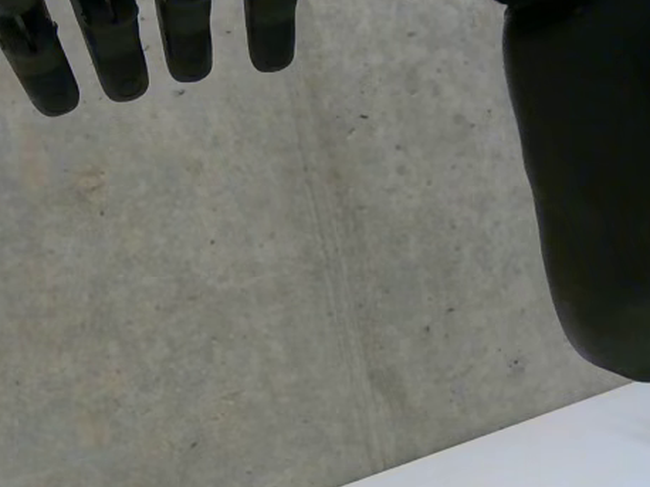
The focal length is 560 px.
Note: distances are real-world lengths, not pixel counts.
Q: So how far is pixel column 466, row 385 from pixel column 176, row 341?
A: Roughly 36.9 cm in a straight line.
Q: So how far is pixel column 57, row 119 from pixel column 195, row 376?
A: Roughly 31.7 cm in a straight line.
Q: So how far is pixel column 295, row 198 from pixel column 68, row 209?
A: Roughly 25.2 cm in a straight line.
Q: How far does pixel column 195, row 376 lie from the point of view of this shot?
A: Estimated at 61.6 cm.
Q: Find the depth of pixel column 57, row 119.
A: I'd estimate 57.9 cm.
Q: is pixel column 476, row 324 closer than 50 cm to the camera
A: Nope.
